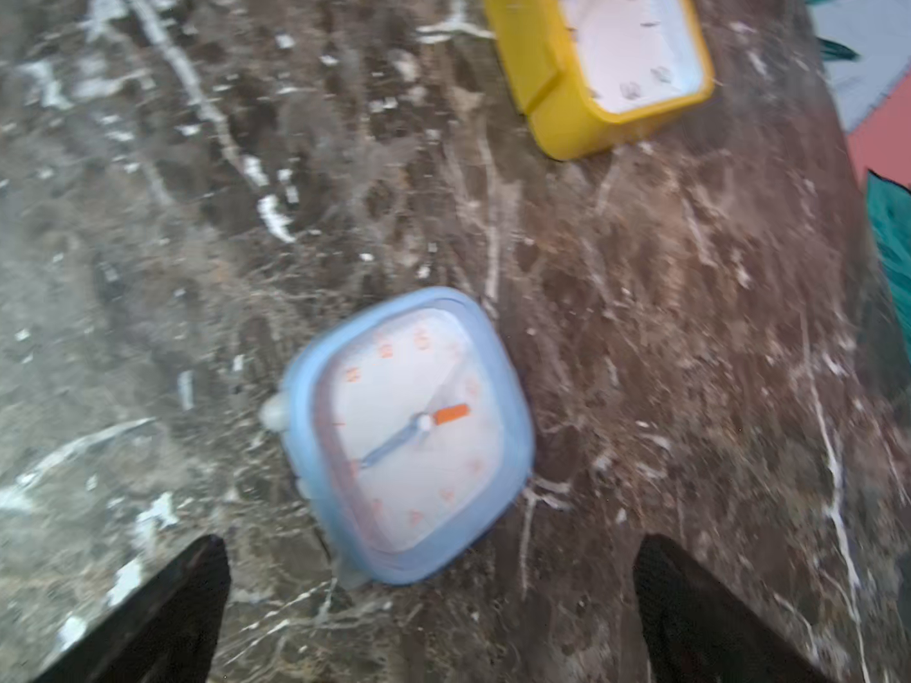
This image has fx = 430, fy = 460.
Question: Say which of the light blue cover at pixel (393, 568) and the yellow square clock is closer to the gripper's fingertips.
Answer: the light blue cover

